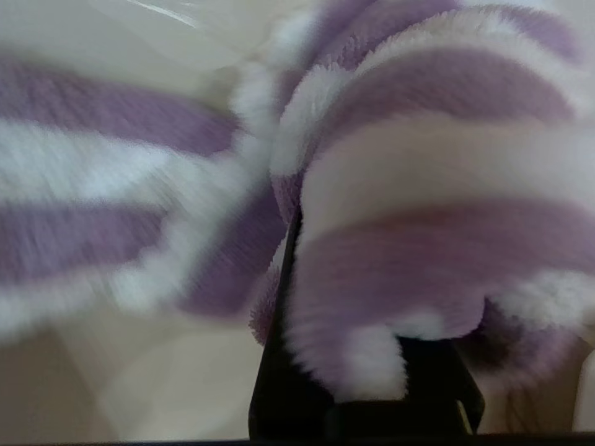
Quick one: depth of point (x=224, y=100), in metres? 0.15 m.
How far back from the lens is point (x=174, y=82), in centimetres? 15 cm.
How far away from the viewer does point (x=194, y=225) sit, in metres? 0.16 m.
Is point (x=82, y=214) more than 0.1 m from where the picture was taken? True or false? True.
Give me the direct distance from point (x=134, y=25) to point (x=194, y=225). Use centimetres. 7 cm.
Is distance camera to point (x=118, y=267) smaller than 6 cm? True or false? False.
